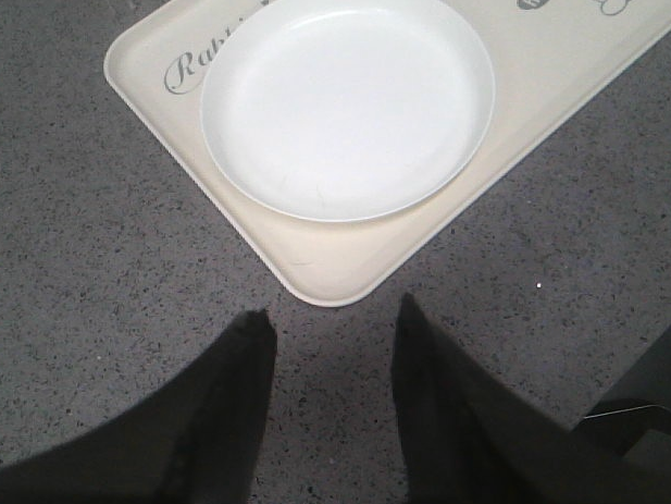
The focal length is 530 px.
<question>How far does the spot at (x=367, y=117) lie from the point of view of this shot? Roughly is fine.</question>
<answer>34 cm.</answer>
<question>If I'm looking through this camera, how far away is the spot at (x=450, y=278)? Roughly is fine.</question>
<answer>30 cm.</answer>
<question>which one is more distant the spot at (x=612, y=291) or the spot at (x=21, y=131)</question>
<answer>The spot at (x=21, y=131).</answer>
<question>Let me know the depth of the spot at (x=85, y=293). Roughly is fine.</question>
<answer>32 cm.</answer>
